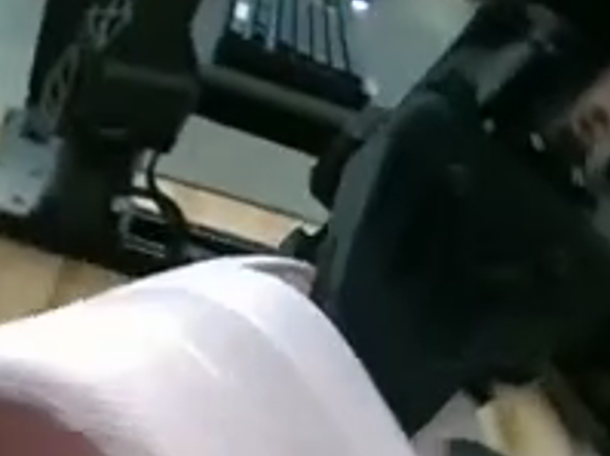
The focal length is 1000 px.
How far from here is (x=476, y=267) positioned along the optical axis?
21.4cm

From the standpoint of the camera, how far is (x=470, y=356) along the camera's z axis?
0.706 ft

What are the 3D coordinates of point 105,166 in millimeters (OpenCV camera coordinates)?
(-131, -39, 644)

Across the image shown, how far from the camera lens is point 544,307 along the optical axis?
21.3 cm

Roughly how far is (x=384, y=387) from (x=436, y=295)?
2.8 centimetres

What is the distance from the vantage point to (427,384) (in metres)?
0.205

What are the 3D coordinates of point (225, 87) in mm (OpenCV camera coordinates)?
(-81, -137, 991)

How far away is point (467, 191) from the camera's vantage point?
0.210m

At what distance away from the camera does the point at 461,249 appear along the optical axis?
0.214 meters

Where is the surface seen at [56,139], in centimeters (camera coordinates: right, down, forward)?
(-17.4, -6.1, 69.0)

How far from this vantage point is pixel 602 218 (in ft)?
0.686

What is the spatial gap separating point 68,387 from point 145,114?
1.787 feet

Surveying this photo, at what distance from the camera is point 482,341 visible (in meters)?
0.217

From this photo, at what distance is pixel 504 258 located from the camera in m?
0.212
